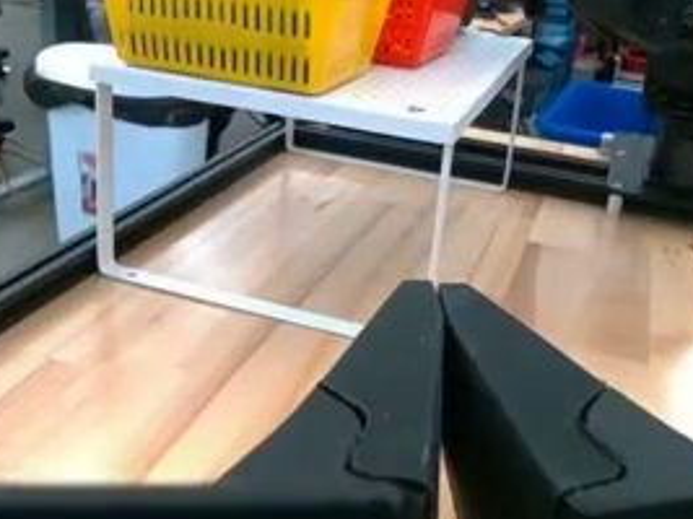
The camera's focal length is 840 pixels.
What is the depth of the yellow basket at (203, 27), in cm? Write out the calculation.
True span ≈ 15.3 cm
Opposite edges: (109, 21), (378, 38)
Apparent span = √((378 − 109)² + (38 − 21)²) = 270 px
Distance = focal length × true span / apparent span = 840 × 15.3 / 270 = 47.6 cm
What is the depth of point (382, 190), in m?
0.726
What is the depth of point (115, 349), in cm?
45.6
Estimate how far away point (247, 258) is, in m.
0.578
